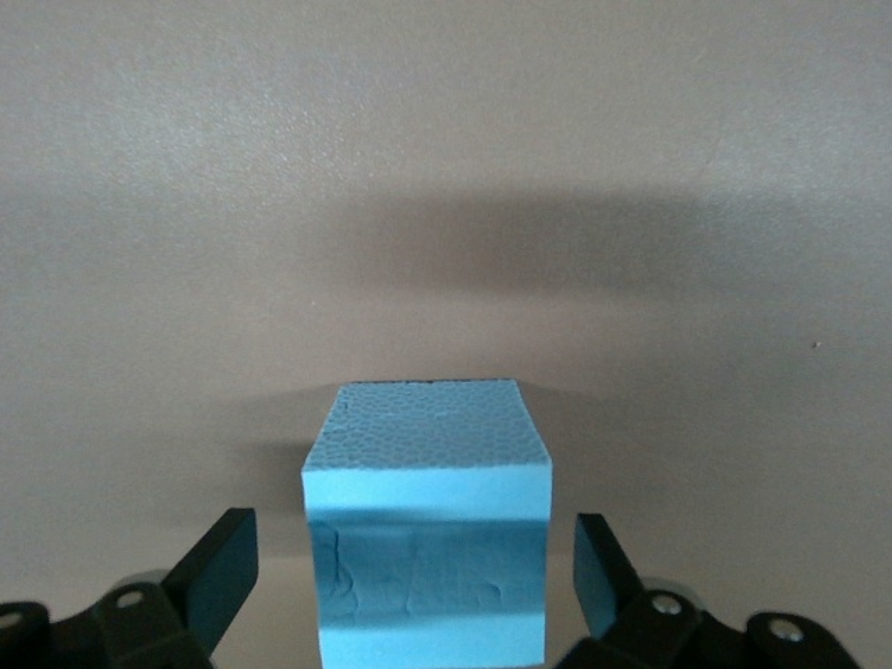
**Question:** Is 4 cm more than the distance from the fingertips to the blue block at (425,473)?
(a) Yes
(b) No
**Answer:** (b) No

